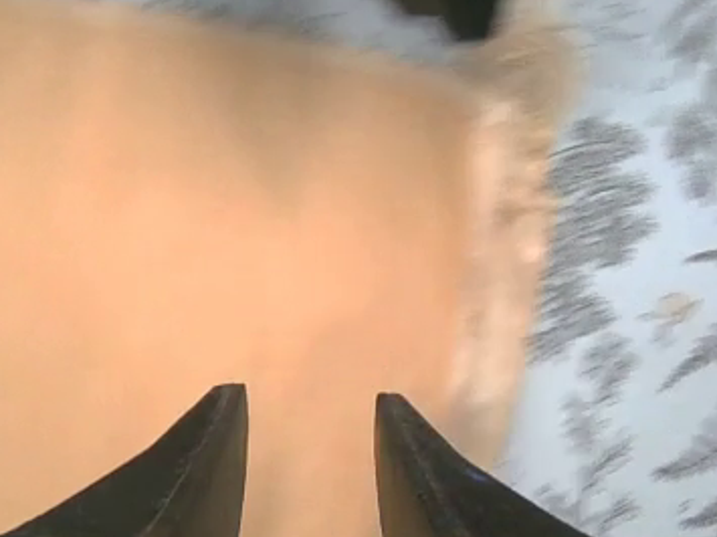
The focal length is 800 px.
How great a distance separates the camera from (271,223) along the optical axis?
0.248m

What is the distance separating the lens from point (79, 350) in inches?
9.58

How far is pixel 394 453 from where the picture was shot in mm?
109

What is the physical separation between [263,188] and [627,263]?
12.1 cm

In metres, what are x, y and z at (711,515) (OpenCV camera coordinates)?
(0.119, 0.084, 0.268)

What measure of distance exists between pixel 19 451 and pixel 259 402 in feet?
0.255

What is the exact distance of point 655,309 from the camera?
26.6cm

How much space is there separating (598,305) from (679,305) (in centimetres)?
2.8

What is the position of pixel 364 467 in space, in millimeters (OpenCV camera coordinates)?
(2, 65, 254)

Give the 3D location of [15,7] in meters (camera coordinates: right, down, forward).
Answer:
(-0.106, -0.081, 0.242)

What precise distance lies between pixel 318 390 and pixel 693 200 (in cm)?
13.8

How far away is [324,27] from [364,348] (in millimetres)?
102

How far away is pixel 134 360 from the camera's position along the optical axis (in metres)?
0.245

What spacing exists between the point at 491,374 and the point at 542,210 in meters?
0.055

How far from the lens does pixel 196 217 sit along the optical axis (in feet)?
0.808

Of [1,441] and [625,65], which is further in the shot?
[625,65]

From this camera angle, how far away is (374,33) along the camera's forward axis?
0.837ft

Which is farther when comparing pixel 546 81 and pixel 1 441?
pixel 546 81

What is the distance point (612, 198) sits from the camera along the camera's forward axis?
264 millimetres

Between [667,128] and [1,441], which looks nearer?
[1,441]

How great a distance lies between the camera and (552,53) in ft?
0.858
